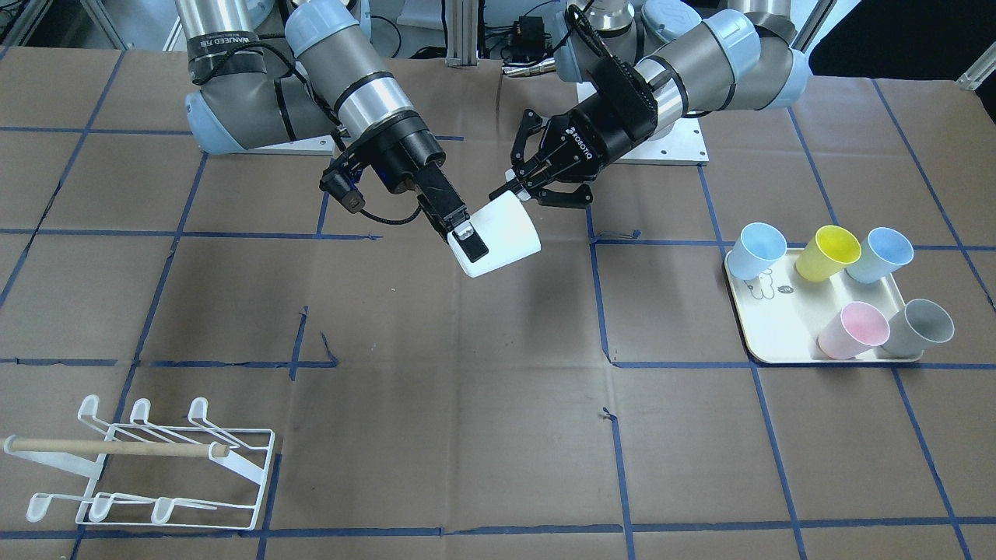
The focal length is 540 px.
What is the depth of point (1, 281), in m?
0.89
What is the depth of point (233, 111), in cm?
63.2
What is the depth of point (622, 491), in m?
0.77
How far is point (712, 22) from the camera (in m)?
0.58
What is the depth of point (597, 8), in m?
0.88
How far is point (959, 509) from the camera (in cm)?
77.9
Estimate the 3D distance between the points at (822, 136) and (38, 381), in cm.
148.3
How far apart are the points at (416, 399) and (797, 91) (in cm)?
67.4
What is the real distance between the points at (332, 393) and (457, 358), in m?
0.20
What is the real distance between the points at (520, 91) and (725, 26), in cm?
61.1
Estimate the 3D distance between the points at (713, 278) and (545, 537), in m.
0.52
